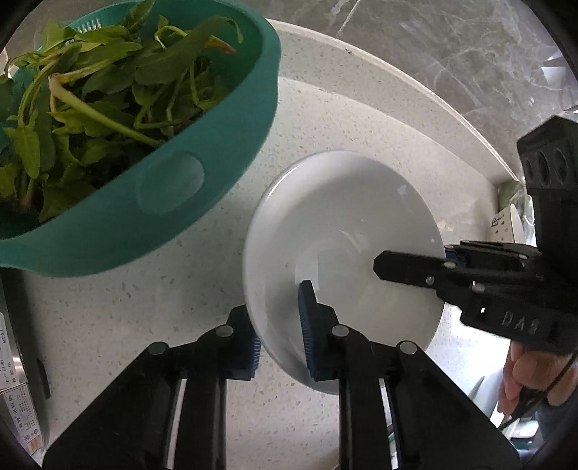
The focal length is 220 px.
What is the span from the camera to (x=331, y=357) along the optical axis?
7.0 cm

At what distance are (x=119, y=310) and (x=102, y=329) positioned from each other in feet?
0.073

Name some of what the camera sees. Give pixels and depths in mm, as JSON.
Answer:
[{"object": "speckled counter", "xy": [126, 318], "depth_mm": 111}]

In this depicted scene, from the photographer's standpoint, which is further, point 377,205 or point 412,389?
point 377,205

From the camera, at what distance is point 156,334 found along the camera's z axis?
0.376 ft

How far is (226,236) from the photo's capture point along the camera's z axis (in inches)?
5.85

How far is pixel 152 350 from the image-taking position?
0.064 metres

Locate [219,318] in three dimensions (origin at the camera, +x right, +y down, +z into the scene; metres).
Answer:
(-0.040, 0.054, 0.130)

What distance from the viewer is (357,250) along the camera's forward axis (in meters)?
0.148

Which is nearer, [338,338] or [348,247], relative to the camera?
[338,338]

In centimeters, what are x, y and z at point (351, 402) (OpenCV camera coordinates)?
(1.9, 4.6, 4.6)

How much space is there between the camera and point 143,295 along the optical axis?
119mm

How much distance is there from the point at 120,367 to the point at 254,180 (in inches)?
6.74

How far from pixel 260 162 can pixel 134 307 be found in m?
0.143

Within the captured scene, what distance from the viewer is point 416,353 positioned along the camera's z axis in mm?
62

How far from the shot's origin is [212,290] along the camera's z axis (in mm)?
134

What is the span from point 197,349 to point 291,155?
0.541 ft

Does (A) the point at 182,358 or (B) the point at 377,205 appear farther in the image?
(B) the point at 377,205
